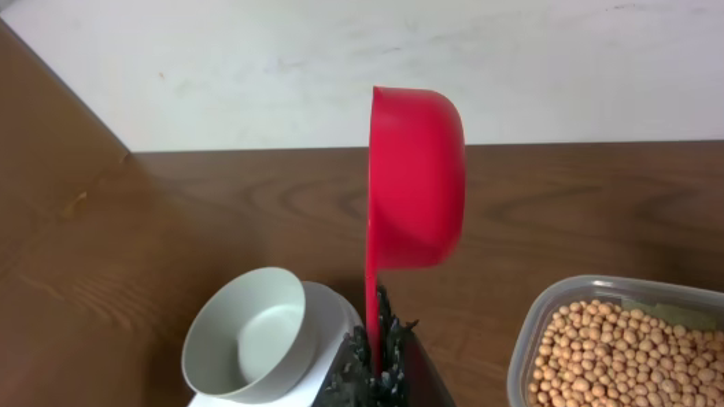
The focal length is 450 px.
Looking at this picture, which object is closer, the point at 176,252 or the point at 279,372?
the point at 279,372

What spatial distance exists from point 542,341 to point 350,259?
0.823 ft

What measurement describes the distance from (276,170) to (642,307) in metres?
0.542

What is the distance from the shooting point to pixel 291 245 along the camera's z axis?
1.817ft

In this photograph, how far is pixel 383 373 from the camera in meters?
0.080

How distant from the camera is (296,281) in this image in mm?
379

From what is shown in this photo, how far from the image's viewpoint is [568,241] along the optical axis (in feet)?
1.293

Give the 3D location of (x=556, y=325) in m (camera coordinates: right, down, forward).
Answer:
(0.125, 0.079, 0.282)

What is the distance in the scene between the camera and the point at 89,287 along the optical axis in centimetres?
69.3

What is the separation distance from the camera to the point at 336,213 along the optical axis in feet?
1.841

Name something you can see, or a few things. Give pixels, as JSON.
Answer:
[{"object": "red scoop", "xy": [416, 173]}]

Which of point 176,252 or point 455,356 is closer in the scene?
point 455,356

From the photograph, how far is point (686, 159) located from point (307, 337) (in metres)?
0.375

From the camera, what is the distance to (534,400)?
0.256 meters

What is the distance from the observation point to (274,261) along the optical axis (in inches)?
21.47

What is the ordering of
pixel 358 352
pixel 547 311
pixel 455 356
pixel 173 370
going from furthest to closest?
pixel 173 370 > pixel 455 356 > pixel 547 311 > pixel 358 352

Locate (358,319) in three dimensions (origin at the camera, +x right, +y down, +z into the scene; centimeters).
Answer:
(-0.3, 10.7, 40.8)

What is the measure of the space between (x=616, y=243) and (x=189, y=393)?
0.433 metres
